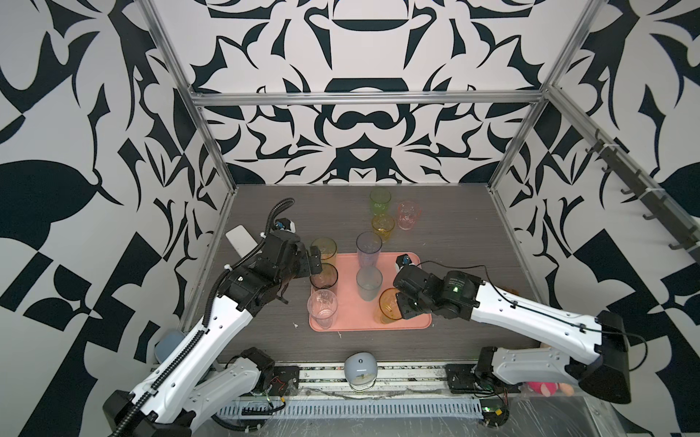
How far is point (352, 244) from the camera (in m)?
0.877
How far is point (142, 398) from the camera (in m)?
0.383
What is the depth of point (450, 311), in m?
0.507
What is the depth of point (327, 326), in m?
0.834
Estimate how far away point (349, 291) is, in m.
0.924
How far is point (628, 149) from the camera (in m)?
0.683
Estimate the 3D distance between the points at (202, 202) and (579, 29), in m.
1.361
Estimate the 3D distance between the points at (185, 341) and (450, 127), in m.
1.055
